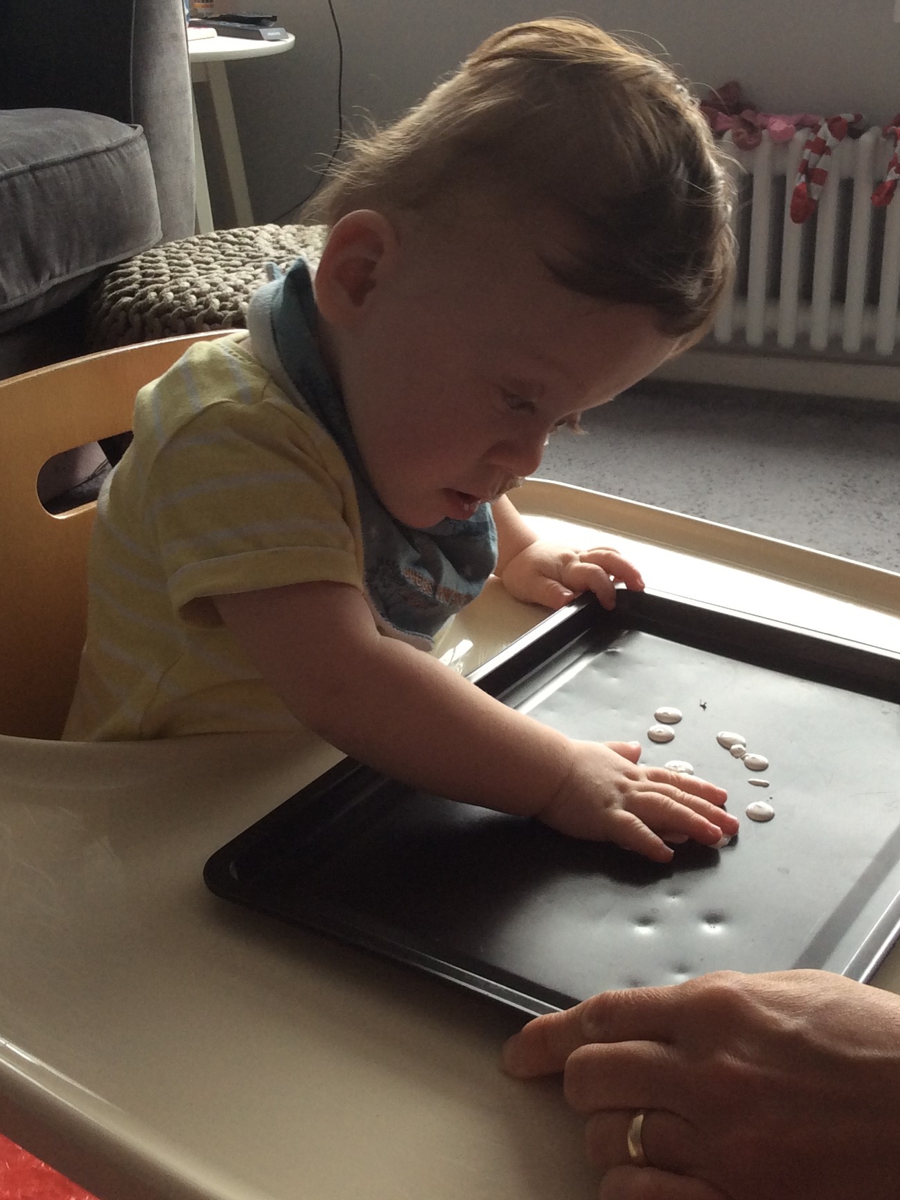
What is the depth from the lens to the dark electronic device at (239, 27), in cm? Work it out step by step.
Edge pixels: (189, 25), (285, 29)
Physical size across the view ≈ 17.2 cm
Apparent size = √((285 − 189)² + (29 − 25)²) = 96 px
Focal length ≈ 1380 px
Depth = focal length × physical size ÷ apparent size = 1380 × 17.2 ÷ 96 = 247.2 cm
